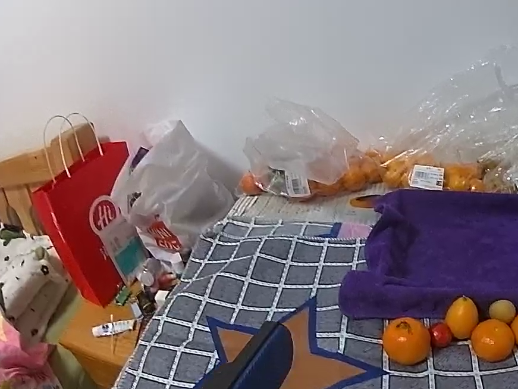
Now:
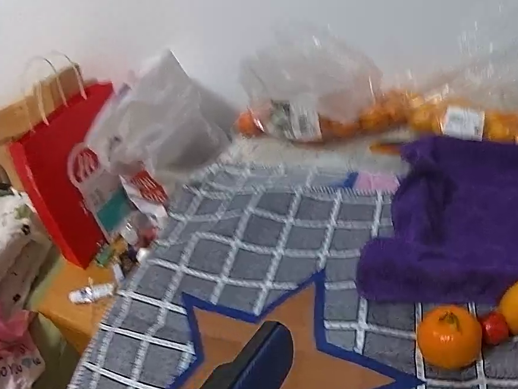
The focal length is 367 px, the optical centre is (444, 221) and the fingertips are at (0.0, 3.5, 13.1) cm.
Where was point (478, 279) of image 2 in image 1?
[430, 299]
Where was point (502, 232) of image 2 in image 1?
[455, 265]
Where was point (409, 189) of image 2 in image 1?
[378, 234]
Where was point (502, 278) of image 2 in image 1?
[447, 298]
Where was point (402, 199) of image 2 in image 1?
[373, 242]
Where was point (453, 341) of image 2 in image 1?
[406, 341]
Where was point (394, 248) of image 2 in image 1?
[366, 278]
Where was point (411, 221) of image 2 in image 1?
[379, 259]
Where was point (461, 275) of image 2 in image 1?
[416, 297]
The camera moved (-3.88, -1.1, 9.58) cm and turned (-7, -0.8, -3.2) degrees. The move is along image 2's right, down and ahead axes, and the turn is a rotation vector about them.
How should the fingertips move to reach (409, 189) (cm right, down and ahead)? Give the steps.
Same point in image 1: (378, 234)
Lens distortion: small
With the camera's turn undone = (378, 234) rotated by (7, 0.8, 3.2) degrees = (384, 186)
Shift in x = 384 - 409 = -25 px
Pixels from centre = 384 - 444 = -60 px
Depth = (focal length * move right - pixels from centre * move ahead) / shift = (367 * (-3.88) - (-60) * 9.58) / (-25) = (-1423.96 - (-574.8)) / (-25) = -849.16 / (-25) = 34.0 cm
Right of the camera = (x - centre x) * depth / focal length = (409 - 444) * 34.0 / 367 = -3.2 cm
Down from the camera = (y - centre y) * depth / focal length = (189 - 221) * 34.0 / 367 = -3.0 cm
Offset = (right, down, depth) - fingertips = (-3.2, -3.0, 34.0) - (0.0, 3.5, 13.1) = (-3.2, -6.5, 20.9) cm
Between the fingers? no
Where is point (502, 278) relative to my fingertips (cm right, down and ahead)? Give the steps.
Same point in image 1: (447, 298)
Lens distortion: small
With the camera's turn undone = (447, 298) rotated by (7, 0.8, 3.2) degrees = (449, 252)
Shift in x = 449 - 502 = -53 px
Pixels from centre = 449 - 444 = 5 px
Depth = (focal length * move right - pixels from centre * move ahead) / shift = (367 * (-3.88) - 5 * 9.58) / (-53) = (-1423.96 - 47.9) / (-53) = -1471.86 / (-53) = 27.8 cm
Right of the camera ≈ 4.5 cm
Down from the camera ≈ 4.4 cm
Offset = (right, down, depth) - fingertips = (4.5, 4.4, 27.8) - (0.0, 3.5, 13.1) = (4.5, 0.9, 14.7) cm
Between the fingers? no
